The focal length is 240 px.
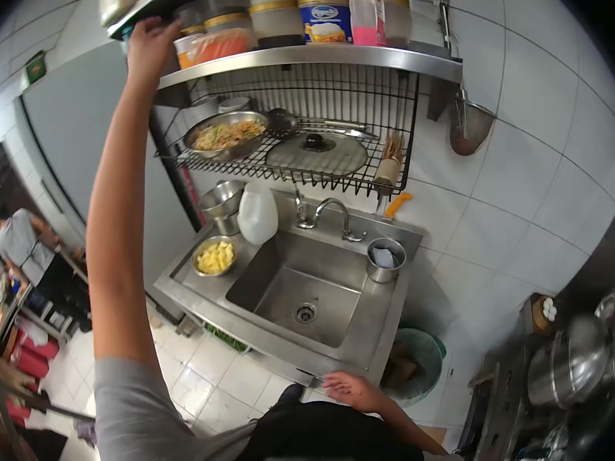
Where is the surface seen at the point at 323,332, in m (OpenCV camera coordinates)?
(0.080, 0.477, 1.035)

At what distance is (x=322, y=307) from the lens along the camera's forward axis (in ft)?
3.572

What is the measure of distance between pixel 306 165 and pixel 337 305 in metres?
0.727

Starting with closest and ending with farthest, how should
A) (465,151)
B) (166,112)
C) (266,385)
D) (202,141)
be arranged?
(465,151)
(202,141)
(166,112)
(266,385)

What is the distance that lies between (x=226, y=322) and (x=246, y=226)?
392 millimetres

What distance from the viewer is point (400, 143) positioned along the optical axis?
0.557 meters

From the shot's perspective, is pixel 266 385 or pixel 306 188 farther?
pixel 266 385

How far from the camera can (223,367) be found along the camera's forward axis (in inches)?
48.60

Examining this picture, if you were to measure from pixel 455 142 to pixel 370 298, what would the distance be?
59.2 centimetres

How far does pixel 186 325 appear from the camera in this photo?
1328 mm

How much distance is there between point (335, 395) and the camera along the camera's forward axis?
409 millimetres

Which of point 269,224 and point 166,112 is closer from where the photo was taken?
point 166,112

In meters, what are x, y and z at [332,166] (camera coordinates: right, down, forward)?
(0.064, -0.163, 0.581)

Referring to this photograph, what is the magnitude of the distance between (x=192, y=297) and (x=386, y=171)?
807 millimetres

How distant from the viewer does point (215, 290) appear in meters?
0.861

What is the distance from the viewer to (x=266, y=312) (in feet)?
3.761

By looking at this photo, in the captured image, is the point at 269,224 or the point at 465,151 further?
the point at 269,224

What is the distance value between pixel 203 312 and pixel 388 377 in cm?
87.6

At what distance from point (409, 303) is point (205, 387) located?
1326 mm

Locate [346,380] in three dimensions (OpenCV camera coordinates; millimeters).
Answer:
(93, 328, 441)

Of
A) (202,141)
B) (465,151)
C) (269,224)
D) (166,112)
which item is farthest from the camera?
(269,224)

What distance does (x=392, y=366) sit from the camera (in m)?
0.916

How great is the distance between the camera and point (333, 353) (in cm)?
67.9
